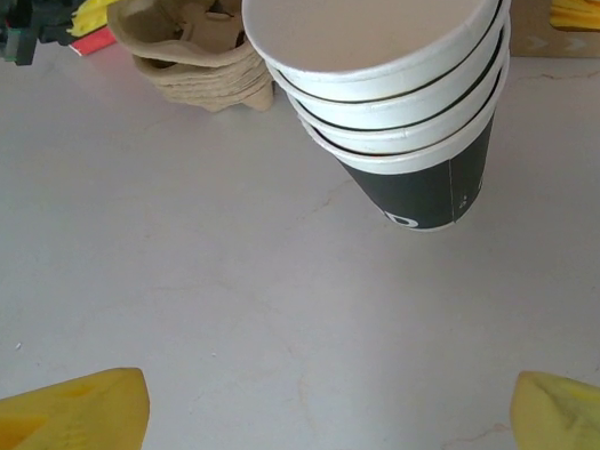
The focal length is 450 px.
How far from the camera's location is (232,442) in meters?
0.26

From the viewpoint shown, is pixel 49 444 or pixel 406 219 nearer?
pixel 49 444

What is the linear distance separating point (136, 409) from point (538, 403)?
3.10 inches

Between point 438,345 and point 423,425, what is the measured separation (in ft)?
0.14

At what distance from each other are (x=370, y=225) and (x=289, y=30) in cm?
15.8

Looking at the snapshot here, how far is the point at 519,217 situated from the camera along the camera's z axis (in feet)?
0.81

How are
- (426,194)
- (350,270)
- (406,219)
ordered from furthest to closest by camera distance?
(350,270) → (406,219) → (426,194)

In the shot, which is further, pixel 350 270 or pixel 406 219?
pixel 350 270

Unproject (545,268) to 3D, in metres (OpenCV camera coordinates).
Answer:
(0.132, 0.024, 0.232)

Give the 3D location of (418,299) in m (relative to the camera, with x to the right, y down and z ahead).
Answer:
(0.068, 0.043, 0.252)

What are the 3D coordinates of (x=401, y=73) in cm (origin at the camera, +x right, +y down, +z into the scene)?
(2.9, -4.4, 12.9)

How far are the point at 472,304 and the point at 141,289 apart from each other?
0.23m

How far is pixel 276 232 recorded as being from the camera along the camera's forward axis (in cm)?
30.5

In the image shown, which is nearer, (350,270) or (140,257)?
(350,270)

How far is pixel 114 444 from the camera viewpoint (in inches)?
3.28

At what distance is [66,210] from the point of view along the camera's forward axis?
1.285 ft

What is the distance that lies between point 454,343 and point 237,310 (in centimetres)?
13.7

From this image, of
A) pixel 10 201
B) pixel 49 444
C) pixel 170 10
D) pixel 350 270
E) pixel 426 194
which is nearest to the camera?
pixel 49 444

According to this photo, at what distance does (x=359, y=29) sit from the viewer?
0.439 feet

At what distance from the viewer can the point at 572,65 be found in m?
0.27

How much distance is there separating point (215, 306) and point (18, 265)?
0.20 metres

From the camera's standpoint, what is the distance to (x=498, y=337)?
229 mm

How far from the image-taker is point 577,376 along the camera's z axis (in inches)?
8.22
